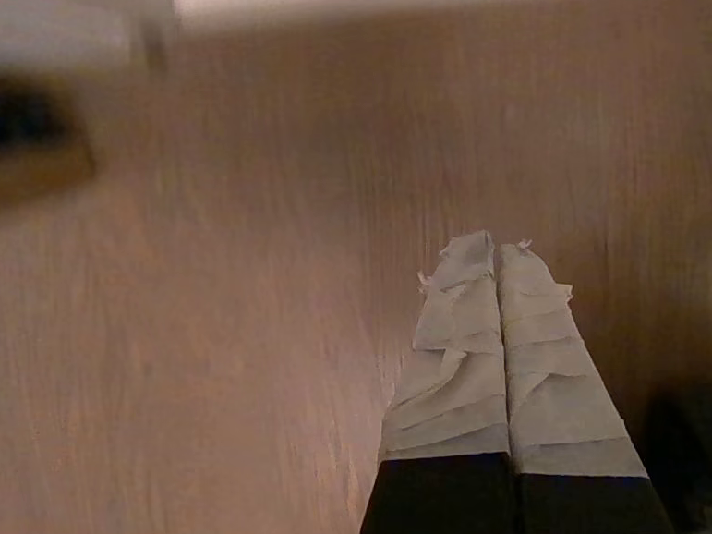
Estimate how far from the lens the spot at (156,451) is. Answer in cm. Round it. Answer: 69 cm.
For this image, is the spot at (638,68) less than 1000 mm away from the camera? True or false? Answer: True.
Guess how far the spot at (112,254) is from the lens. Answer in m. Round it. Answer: 0.64 m.
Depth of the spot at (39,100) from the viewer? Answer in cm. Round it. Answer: 59 cm.
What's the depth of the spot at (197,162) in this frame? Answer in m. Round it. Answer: 0.62 m.
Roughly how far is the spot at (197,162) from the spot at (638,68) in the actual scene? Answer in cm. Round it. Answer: 46 cm.
